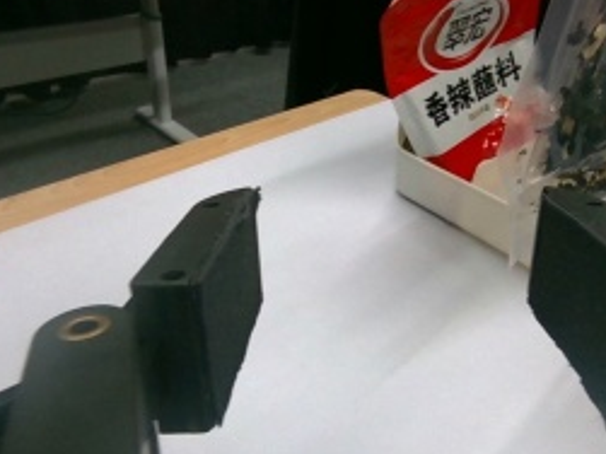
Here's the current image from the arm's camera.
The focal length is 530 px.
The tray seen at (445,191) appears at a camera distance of 43 centimetres.
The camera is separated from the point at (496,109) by 45 centimetres.
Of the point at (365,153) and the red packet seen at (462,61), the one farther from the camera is the point at (365,153).
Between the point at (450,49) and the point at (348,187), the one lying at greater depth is the point at (348,187).
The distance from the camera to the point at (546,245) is 10 centimetres.
